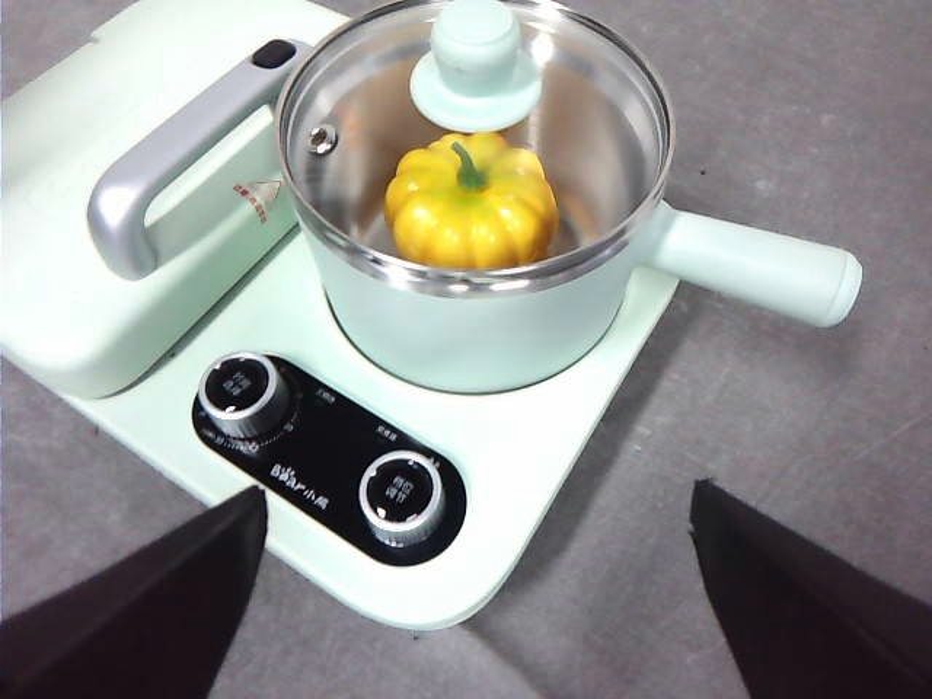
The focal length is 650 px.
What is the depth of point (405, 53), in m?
0.297
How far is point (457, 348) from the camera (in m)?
0.265
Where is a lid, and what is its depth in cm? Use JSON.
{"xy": [475, 66], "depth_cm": 22.4}
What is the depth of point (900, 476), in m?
0.339
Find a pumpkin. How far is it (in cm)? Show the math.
Pixel: (472, 203)
Endpoints: (383, 200), (557, 200)
Span in pixels = 557 - 383 = 174 px
Real span ≈ 8.0 cm
Distance from the camera = focal length * real span / span in pixels = 650 * 8.0 / 174 = 29.9 cm
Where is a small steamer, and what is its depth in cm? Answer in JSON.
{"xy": [481, 313], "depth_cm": 24.1}
